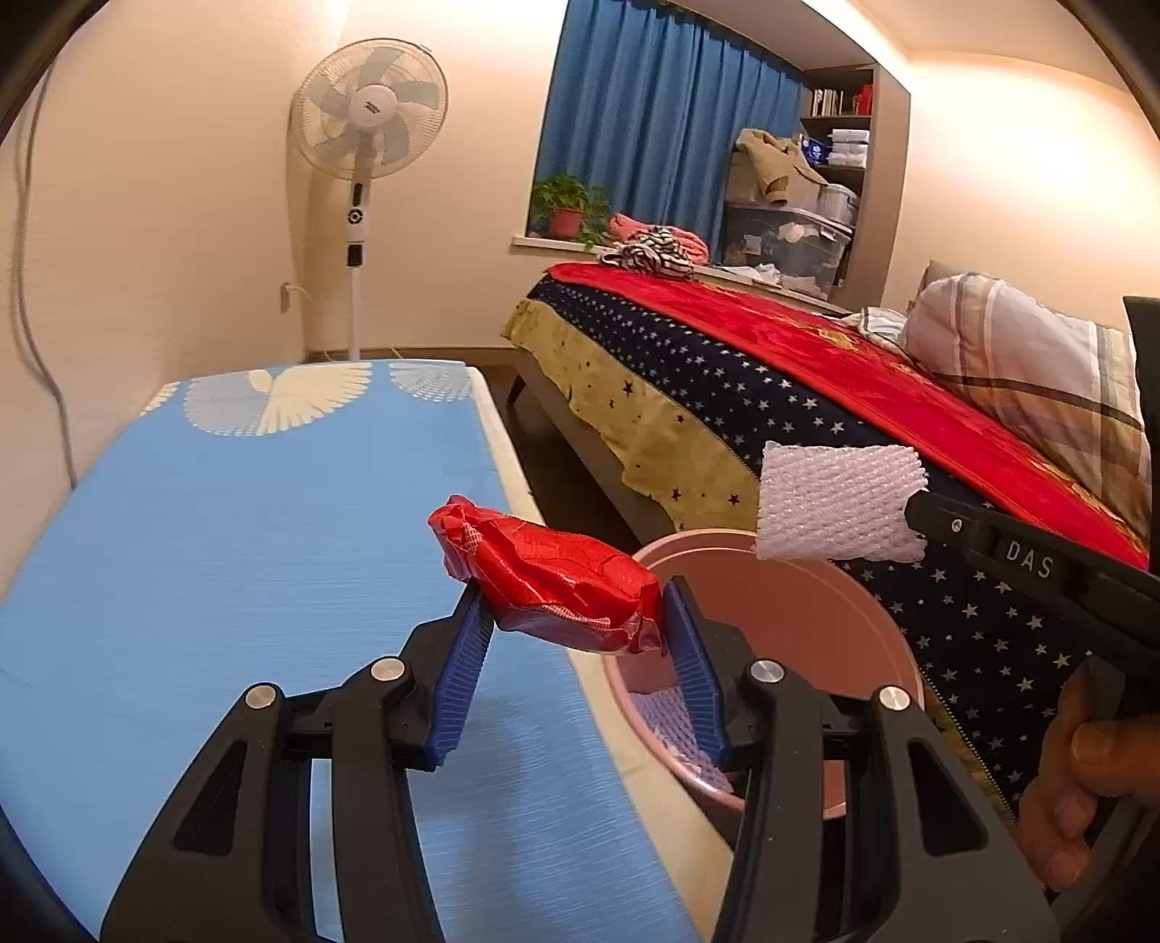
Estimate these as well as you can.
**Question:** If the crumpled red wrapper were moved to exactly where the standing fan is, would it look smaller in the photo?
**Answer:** Yes

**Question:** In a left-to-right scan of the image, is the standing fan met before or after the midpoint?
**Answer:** Before

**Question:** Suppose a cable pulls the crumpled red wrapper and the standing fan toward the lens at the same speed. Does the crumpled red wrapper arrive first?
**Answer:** Yes

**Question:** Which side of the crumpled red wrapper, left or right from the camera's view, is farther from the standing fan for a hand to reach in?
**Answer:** Right

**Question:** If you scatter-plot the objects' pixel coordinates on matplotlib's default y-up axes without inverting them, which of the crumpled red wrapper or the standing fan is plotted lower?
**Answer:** The standing fan

